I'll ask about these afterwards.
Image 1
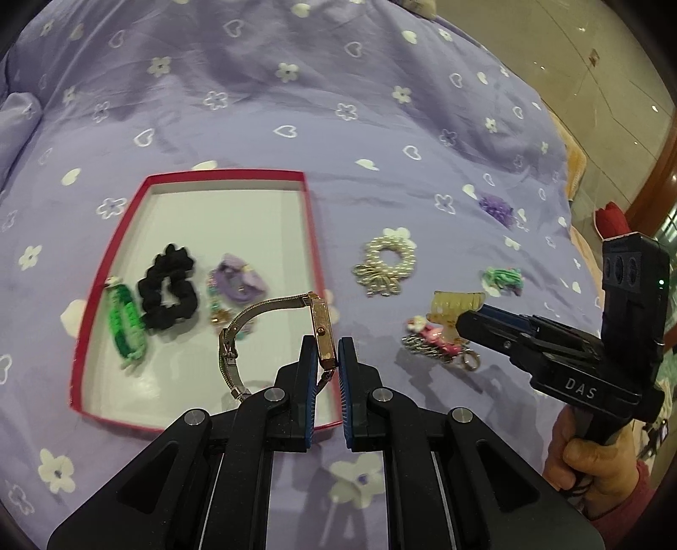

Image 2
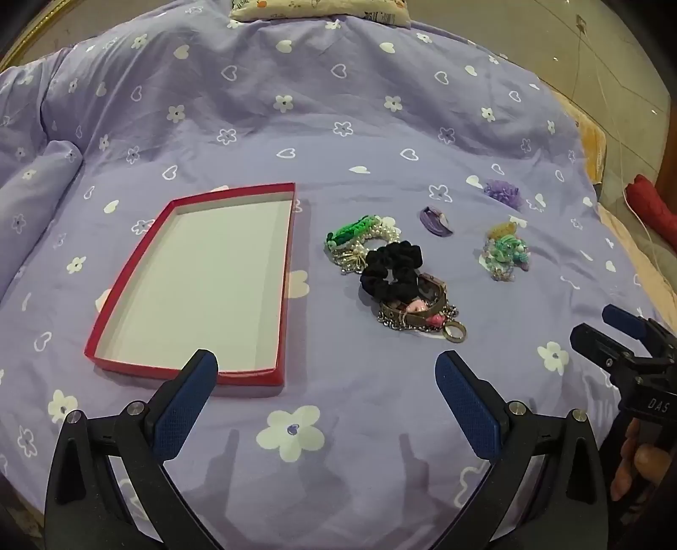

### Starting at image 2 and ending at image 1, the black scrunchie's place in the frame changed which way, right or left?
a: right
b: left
b

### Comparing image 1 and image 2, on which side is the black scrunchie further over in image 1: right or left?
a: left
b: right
a

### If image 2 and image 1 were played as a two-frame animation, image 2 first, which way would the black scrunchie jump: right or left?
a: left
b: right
a

